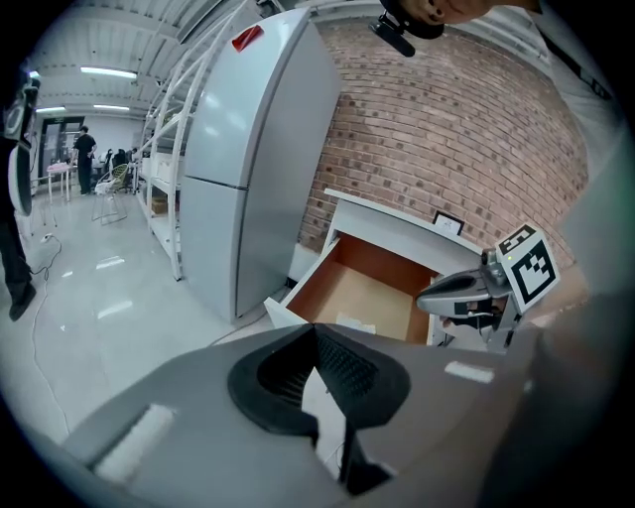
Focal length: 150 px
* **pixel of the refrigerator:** 258,149
